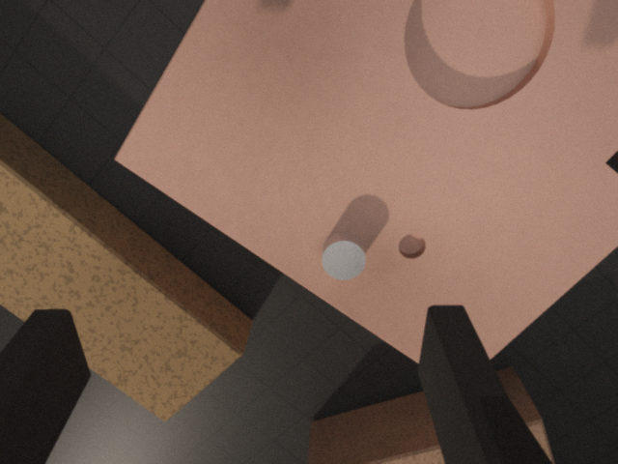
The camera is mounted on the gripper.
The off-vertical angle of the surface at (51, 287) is 90 deg.
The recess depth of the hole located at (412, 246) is 0.003 meters.
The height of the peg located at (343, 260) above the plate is 0.007 meters.
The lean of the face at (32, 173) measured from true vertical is 0 deg.
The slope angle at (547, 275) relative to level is 0 deg.
